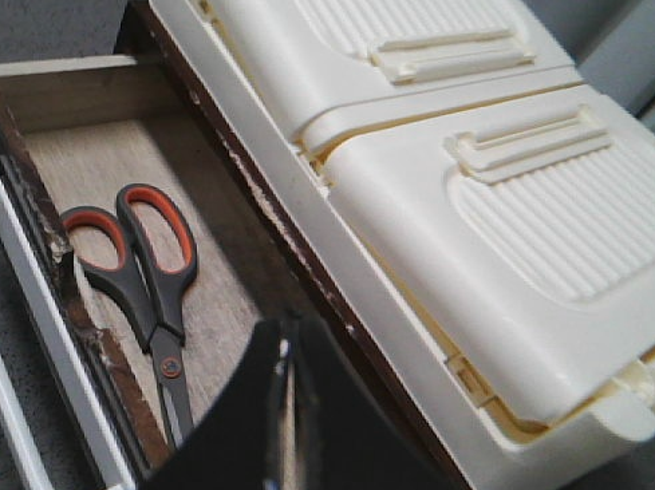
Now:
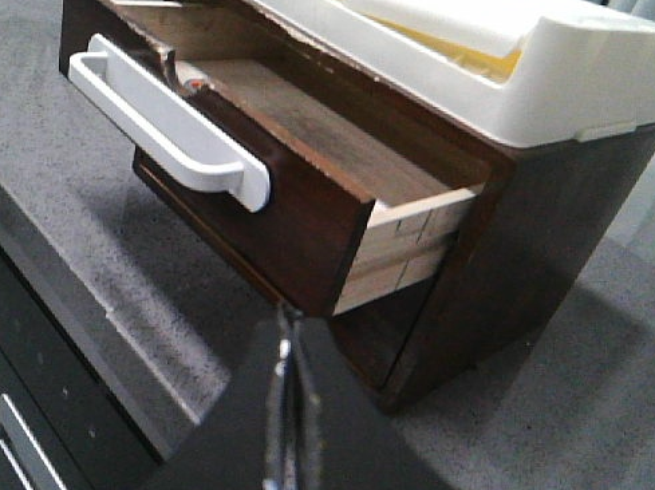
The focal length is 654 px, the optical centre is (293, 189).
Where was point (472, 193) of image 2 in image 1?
out of view
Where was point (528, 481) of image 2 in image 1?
out of view
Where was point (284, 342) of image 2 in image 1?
on the gripper
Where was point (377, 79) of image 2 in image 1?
[350, 330]
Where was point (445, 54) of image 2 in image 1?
[441, 347]
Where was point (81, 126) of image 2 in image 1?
hidden
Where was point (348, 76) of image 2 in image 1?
[315, 300]
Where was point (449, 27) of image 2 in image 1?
[458, 334]
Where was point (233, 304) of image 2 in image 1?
hidden
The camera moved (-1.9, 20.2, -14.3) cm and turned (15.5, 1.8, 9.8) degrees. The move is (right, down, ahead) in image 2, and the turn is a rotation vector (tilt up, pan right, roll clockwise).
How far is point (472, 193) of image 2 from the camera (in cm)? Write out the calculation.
Same point in image 1: out of view, so can't triangulate
Depth ≈ 37.9 cm
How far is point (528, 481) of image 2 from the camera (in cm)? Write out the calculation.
Same point in image 1: out of view, so can't triangulate
Depth ≈ 44.2 cm
